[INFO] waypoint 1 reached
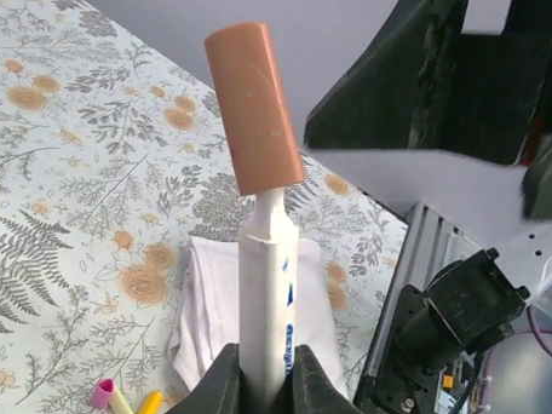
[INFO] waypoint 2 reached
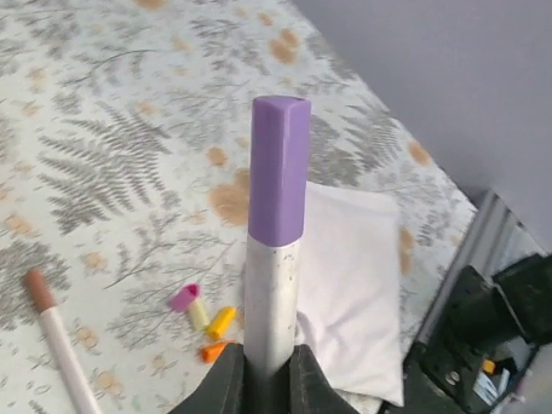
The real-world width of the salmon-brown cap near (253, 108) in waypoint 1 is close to 1.2 cm.
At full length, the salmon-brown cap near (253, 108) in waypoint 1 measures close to 3.0 cm.
